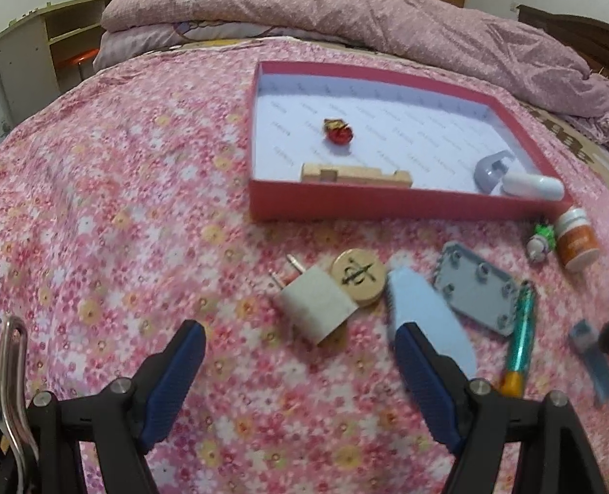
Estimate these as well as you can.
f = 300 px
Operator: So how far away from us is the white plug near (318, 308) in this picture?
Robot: 12.8 centimetres
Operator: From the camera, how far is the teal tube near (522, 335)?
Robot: 13.7 centimetres
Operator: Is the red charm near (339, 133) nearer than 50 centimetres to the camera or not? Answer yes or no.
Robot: yes
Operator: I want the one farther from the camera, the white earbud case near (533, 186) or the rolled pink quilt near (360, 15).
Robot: the rolled pink quilt
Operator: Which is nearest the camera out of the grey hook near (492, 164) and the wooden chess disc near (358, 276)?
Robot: the wooden chess disc
